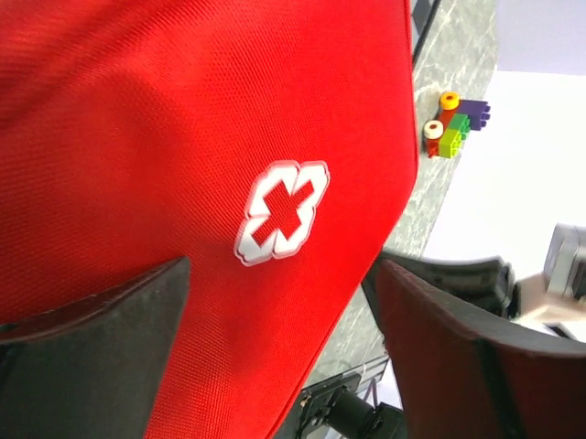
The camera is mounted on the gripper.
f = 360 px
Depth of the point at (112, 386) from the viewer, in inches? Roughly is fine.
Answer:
about 4 in
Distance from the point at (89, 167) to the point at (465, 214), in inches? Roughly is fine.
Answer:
about 32 in
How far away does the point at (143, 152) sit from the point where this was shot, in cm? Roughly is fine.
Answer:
about 12 cm
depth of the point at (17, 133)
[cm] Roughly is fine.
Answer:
about 9 cm
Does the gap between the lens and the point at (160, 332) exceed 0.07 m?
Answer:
yes
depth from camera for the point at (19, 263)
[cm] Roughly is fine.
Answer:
about 10 cm
